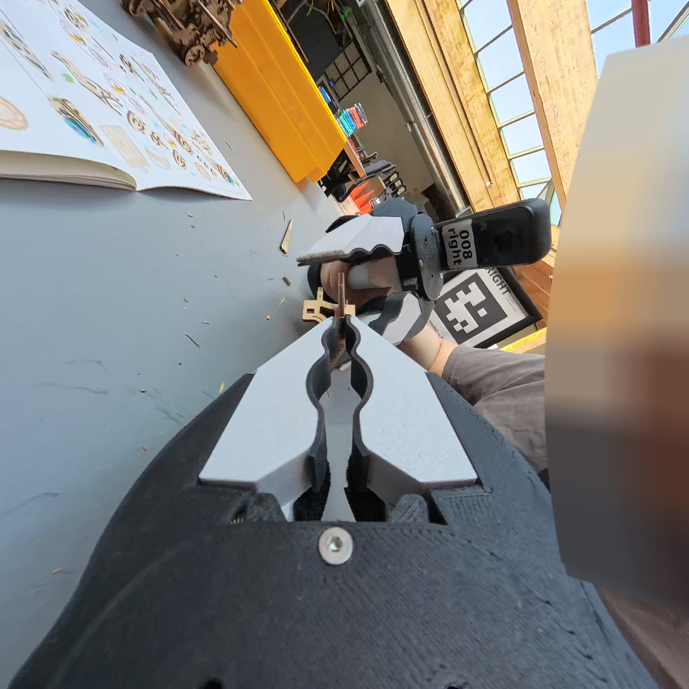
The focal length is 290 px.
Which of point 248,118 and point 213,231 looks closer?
point 213,231

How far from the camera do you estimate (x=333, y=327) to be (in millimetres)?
122

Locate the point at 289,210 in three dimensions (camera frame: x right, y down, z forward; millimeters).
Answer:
(-75, -183, 394)

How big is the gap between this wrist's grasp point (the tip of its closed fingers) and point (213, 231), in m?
0.13

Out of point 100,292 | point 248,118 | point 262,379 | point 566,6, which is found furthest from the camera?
point 566,6

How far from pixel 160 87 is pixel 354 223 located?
22.5cm

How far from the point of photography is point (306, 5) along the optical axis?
4.95 meters

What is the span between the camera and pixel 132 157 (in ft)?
0.55

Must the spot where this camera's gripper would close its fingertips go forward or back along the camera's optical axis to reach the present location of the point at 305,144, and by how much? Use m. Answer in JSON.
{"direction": "forward", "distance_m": 0.296}

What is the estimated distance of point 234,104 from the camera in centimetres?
40.9

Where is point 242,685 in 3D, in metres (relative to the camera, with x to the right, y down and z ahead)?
(-0.013, 0.044, 0.037)

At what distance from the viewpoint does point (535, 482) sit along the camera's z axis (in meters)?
0.06

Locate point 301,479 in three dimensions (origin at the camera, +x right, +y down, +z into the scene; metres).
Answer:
(-0.011, 0.033, 0.071)

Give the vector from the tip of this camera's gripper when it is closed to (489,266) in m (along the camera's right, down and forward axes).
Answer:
(0.116, -0.048, 0.078)

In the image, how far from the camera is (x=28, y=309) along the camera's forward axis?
0.315ft

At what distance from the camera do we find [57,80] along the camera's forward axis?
0.15 meters

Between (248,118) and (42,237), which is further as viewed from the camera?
(248,118)

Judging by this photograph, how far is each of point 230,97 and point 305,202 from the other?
0.16m

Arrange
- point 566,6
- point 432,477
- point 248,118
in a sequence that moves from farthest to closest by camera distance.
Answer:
point 566,6 > point 248,118 > point 432,477

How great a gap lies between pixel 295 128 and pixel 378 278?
0.34m

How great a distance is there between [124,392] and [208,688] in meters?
0.10

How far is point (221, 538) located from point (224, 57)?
56.8 cm

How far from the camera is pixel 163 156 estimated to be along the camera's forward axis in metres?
0.19

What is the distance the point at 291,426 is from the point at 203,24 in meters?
0.43

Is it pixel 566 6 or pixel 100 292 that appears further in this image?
pixel 566 6

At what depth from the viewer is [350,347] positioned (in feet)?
0.42

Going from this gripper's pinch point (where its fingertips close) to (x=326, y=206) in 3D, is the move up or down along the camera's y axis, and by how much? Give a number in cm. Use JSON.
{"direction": "up", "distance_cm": 28.0}
